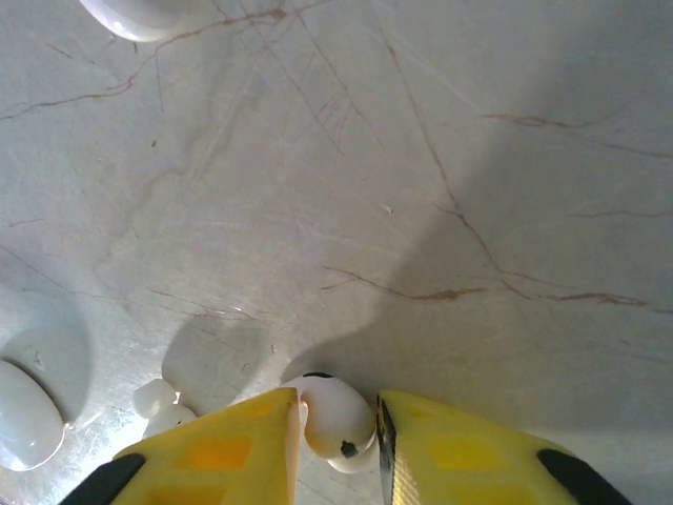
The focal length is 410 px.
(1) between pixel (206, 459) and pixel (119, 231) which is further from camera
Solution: pixel (119, 231)
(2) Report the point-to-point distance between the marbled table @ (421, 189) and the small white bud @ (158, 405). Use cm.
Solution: 10
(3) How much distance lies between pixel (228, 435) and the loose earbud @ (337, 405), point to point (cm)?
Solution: 3
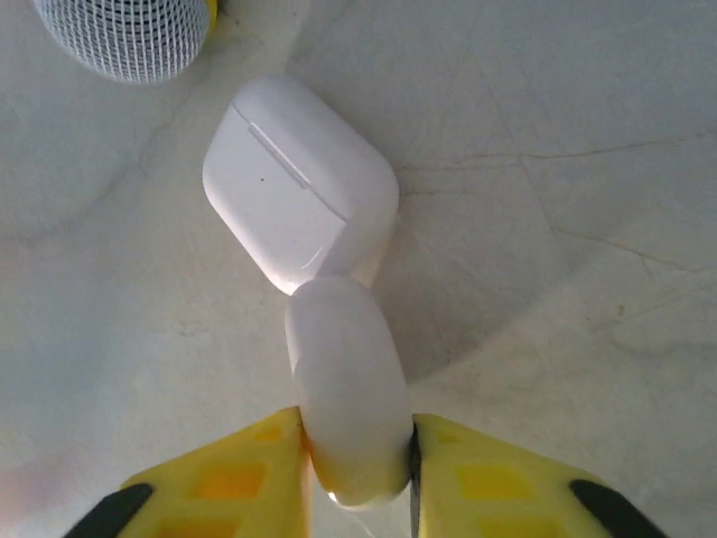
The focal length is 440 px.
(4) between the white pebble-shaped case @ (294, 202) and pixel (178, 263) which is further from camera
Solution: pixel (178, 263)
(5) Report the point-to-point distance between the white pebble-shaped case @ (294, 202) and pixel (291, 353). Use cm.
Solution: 4
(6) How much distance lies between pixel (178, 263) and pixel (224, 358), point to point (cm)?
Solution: 4
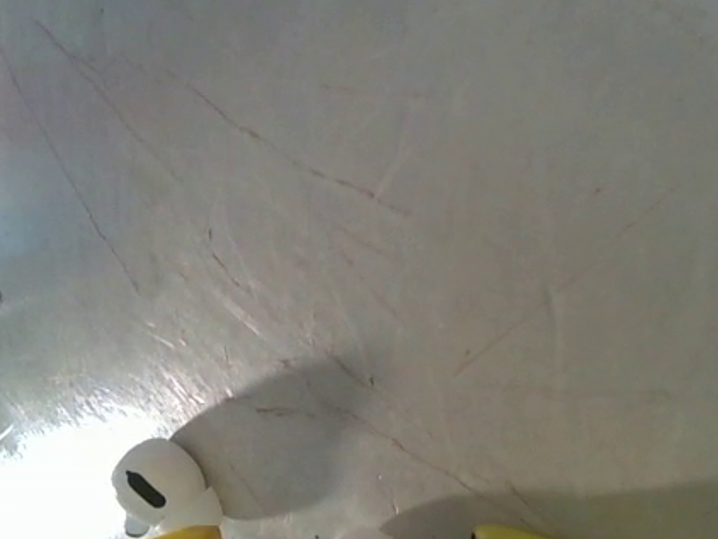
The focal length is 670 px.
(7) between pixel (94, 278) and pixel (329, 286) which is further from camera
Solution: pixel (94, 278)
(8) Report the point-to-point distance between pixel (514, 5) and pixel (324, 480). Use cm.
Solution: 7
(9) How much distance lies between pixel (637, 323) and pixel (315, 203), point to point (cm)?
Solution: 5
